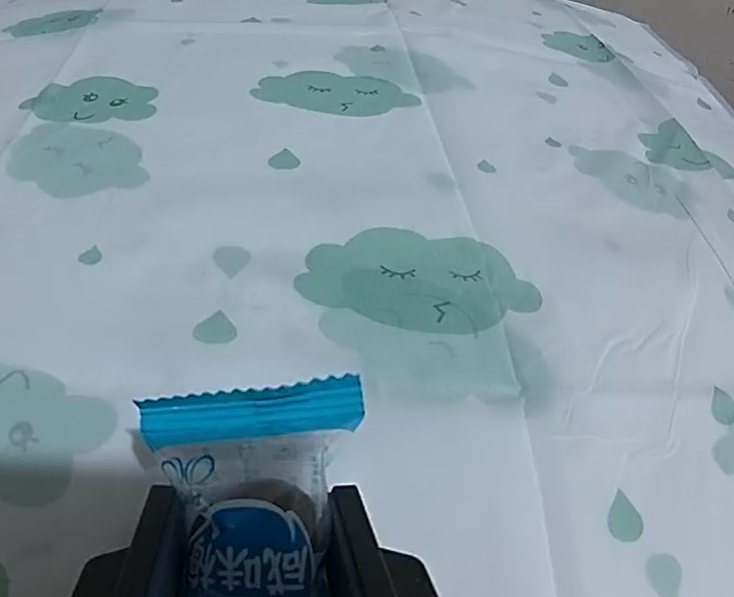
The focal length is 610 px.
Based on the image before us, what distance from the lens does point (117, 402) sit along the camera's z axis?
0.459ft

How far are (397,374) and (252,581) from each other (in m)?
0.075

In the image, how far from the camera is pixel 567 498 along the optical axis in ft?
0.459

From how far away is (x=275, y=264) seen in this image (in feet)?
0.595

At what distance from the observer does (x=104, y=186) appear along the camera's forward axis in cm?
19.9

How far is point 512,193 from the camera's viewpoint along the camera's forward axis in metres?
0.226

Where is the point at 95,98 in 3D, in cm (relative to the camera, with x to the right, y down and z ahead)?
(-11.7, -9.2, 24.4)

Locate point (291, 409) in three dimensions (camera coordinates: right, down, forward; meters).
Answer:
(-0.014, 0.021, 0.113)

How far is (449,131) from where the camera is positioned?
254 millimetres

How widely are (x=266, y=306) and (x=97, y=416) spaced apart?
56 mm

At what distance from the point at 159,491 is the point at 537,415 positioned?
99mm

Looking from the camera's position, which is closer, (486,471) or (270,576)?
(270,576)

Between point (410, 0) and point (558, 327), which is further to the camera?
point (410, 0)

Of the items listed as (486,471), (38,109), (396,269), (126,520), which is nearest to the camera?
(126,520)

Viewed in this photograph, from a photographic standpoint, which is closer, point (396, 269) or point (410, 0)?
point (396, 269)

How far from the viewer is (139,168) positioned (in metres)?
0.208

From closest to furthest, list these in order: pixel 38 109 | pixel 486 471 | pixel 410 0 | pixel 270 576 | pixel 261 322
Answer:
pixel 270 576
pixel 486 471
pixel 261 322
pixel 38 109
pixel 410 0

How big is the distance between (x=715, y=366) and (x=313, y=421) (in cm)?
14.4

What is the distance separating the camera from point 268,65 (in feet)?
0.916

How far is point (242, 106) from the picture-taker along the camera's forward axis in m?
0.247

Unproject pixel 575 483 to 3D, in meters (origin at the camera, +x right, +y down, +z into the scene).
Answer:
(0.054, 0.045, 0.143)

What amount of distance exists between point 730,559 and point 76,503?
0.545ft

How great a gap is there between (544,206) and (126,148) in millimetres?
159
